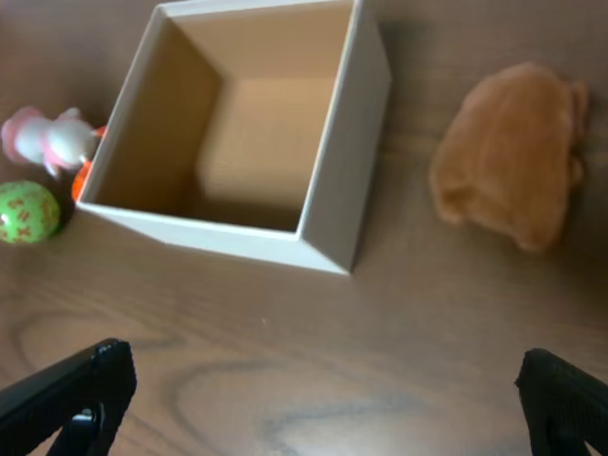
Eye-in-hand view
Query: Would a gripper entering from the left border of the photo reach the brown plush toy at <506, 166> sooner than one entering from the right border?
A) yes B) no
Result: B
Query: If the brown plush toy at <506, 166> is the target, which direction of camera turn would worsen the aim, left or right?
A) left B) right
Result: A
